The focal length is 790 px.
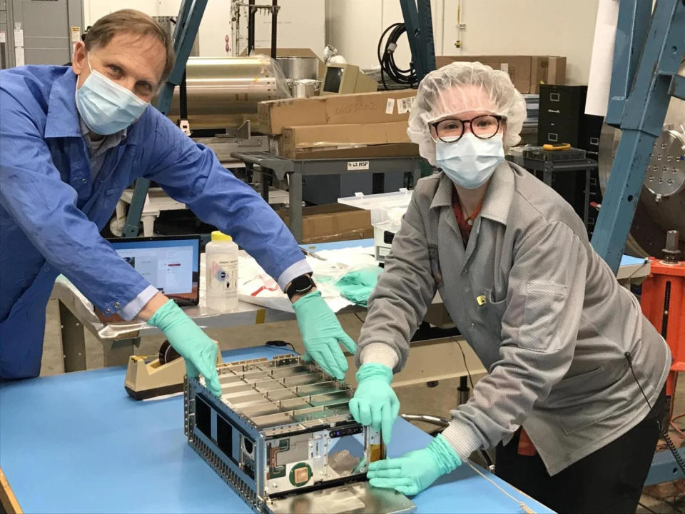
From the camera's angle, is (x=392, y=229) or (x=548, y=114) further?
(x=548, y=114)

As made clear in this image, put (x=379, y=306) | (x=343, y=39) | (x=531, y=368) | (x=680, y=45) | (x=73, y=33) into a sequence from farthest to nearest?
1. (x=343, y=39)
2. (x=73, y=33)
3. (x=680, y=45)
4. (x=379, y=306)
5. (x=531, y=368)

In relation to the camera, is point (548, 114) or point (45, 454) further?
point (548, 114)

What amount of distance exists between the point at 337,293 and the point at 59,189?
0.93 meters

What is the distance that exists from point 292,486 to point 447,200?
1.96 ft

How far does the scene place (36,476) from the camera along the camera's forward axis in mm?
1308

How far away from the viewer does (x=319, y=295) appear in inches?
67.0

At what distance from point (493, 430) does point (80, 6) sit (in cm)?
564

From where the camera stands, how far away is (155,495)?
49.2 inches

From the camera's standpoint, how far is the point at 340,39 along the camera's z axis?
27.3ft

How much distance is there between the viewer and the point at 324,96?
16.1 feet

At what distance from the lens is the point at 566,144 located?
4488 mm

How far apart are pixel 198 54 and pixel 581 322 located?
6.76m

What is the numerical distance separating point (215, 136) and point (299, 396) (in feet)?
13.1

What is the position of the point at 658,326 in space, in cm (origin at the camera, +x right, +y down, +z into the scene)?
(99, 22, 248)

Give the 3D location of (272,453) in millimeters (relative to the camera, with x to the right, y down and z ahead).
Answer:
(-104, 291, 1171)

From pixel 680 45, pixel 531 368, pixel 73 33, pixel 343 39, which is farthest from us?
pixel 343 39

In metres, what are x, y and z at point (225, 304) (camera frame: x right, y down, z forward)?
(-0.30, 0.12, 2.03)

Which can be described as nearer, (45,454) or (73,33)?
(45,454)

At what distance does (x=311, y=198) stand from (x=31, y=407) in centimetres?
515

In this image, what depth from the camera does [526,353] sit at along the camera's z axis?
1287 millimetres

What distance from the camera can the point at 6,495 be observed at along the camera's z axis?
1.26 m

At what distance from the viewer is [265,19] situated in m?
7.39
